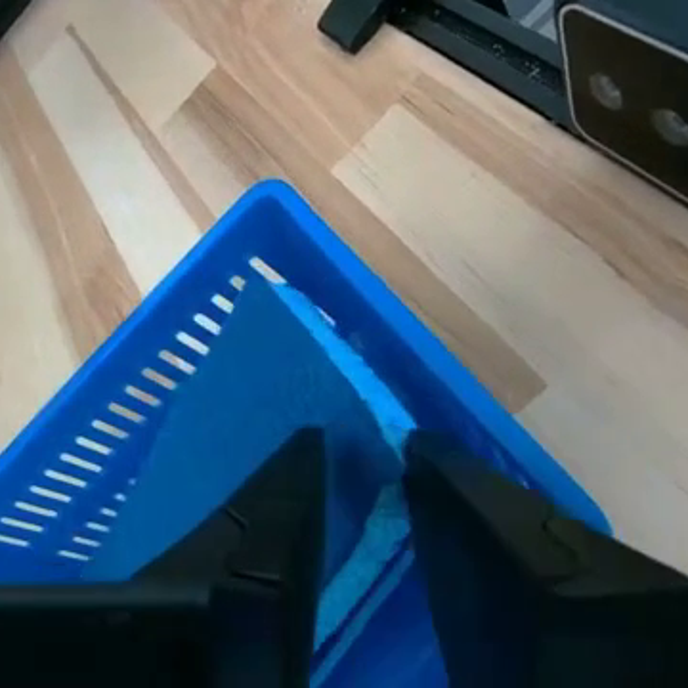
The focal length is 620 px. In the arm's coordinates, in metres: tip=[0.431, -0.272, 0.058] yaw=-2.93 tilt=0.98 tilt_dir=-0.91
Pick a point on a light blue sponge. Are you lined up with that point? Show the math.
Light blue sponge: at (358, 390)
Where the gripper would land if lowered vertically: (370, 457)
Error right in the image: about 0.000 m
Error up in the image: about 0.011 m
Image right, in the arm's axes = (cos(yaw), sin(yaw)) = (cos(-2.93), sin(-2.93)) = (-0.978, -0.210)
Image up, in the arm's axes = (-sin(yaw), cos(yaw)) = (0.210, -0.978)
Move = error right * image right + error up * image up = 0.000 * (-0.978, -0.210) + 0.011 * (0.210, -0.978) = (0.002, -0.011) m
New position = tip + move = (0.431, -0.272) + (0.002, -0.011) = (0.433, -0.283) m
Length of the move = sqrt(0.002^2 + (-0.011)^2) = 0.011 m
Lined up (within 0.02 m)? 0.011 < 0.02, so yes
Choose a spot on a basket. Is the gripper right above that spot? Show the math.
Basket: at (140, 440)
Where the gripper would land if lowered vertically: (370, 457)
Error right in the image: about -0.086 m
Error up in the image: about 0.027 m
Image right, in the arm's axes = (cos(yaw), sin(yaw)) = (cos(-2.93), sin(-2.93)) = (-0.978, -0.210)
Image up, in the arm's axes = (-sin(yaw), cos(yaw)) = (0.210, -0.978)
Move = error right * image right + error up * image up = -0.086 * (-0.978, -0.210) + 0.027 * (0.210, -0.978) = (0.090, -0.008) m
New position = tip + move = (0.431, -0.272) + (0.090, -0.008) = (0.521, -0.280) m
Length of the move = sqrt(0.090^2 + (-0.008)^2) = 0.090 m
Lined up (within 0.02 m)? 0.090 >= 0.02, so no
